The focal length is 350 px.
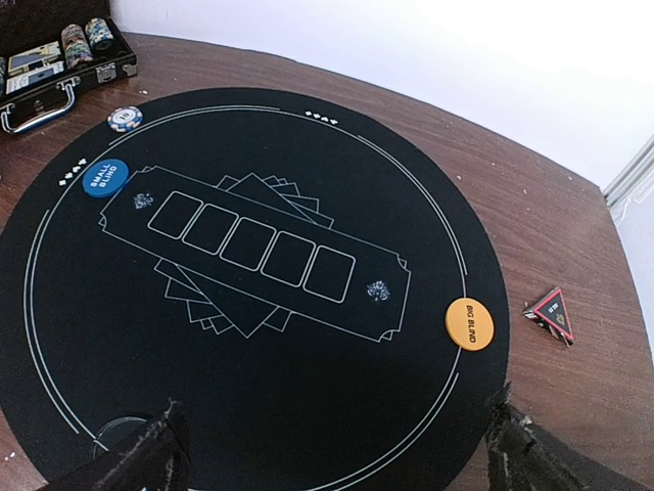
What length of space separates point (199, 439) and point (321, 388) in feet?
0.294

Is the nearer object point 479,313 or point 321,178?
point 479,313

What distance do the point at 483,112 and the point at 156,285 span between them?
51.2 cm

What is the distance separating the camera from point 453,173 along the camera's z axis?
1.318 ft

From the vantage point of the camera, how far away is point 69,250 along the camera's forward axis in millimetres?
233

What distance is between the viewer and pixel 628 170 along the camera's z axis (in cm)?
47.0

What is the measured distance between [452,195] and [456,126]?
0.167 metres

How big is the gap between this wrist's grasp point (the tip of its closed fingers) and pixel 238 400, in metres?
0.140

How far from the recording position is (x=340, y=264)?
287 millimetres

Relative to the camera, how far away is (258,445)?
19.3 cm

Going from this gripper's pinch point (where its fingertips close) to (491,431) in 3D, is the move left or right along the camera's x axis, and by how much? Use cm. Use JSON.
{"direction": "right", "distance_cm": 4.7}

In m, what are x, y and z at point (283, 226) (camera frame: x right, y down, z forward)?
(-0.042, -0.014, 0.297)

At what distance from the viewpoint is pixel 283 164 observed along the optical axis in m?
0.341

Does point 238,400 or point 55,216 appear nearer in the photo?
point 238,400

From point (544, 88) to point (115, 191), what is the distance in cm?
58.0

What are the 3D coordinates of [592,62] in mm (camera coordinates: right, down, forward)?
(390, -270, 370)

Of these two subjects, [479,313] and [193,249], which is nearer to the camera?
[193,249]

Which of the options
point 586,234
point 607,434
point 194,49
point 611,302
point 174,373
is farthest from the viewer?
point 194,49

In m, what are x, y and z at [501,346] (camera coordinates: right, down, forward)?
(0.149, 0.091, 0.273)

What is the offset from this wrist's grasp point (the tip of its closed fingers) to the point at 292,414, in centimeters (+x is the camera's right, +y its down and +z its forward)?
(-2.8, 5.9, 11.7)

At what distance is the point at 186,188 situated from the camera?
297 millimetres

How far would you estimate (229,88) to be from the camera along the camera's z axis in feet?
1.323

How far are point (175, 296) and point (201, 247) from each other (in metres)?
0.048

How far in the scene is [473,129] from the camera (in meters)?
0.486

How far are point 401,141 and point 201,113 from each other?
9.49 inches

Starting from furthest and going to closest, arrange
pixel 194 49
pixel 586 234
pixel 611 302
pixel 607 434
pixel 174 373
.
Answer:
pixel 194 49 → pixel 586 234 → pixel 611 302 → pixel 607 434 → pixel 174 373

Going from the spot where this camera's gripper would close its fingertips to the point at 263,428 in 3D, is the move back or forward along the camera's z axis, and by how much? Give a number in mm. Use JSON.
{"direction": "forward", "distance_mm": 108}
